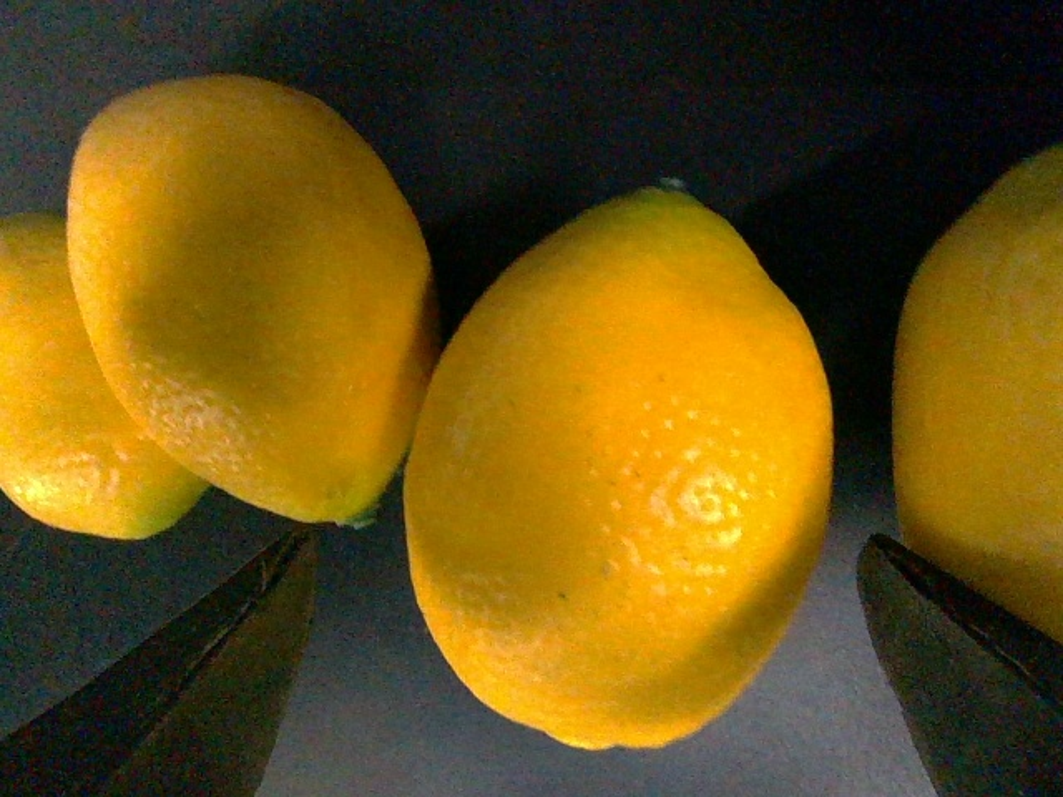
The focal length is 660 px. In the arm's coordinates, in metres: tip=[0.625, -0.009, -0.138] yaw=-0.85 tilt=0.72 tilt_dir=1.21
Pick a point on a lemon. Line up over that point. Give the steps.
Lemon: at (618, 465)
Going straight down, the gripper lands at: (583, 554)
Gap right in the image ~ 0.010 m
Gap up in the image ~ 0.013 m
Image right, in the arm's axes = (cos(yaw), sin(yaw)) = (cos(-0.85), sin(-0.85)) = (0.660, -0.751)
Image up, in the arm's axes = (-sin(yaw), cos(yaw)) = (0.751, 0.660)
Move = gap right * image right + gap up * image up = 0.010 * (0.660, -0.751) + 0.013 * (0.751, 0.660) = (0.016, 0.001) m
Goal = tip + move = (0.625, -0.009) + (0.016, 0.001) = (0.641, -0.008) m
Length of the move = sqrt(0.016**2 + 0.001**2) = 0.016 m
Lined up before moving (within 0.02 m)? 0.016 < 0.02, so yes
